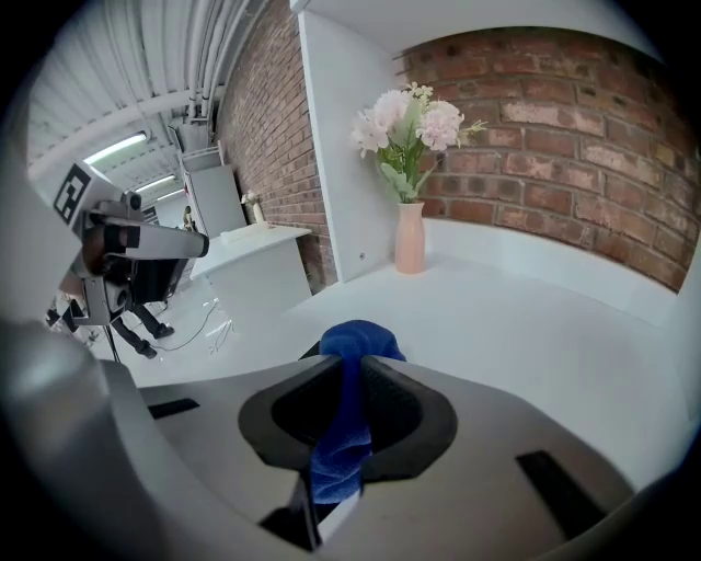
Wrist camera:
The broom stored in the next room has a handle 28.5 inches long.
1. What's the camera's distance to the cloth @ 353,343? Report lengths in centimetres.
Approximately 11.6 cm.
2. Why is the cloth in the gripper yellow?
It isn't yellow; it's blue.
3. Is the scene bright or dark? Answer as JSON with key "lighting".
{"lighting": "bright"}
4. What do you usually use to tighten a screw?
A screwdriver
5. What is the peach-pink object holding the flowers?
It is a vase.
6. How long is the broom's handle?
The broom's handle is 28.5 inches long.
7. Say whether the spot at pixel 257,175 is located less than 86 cm from the camera that shot this.
No.
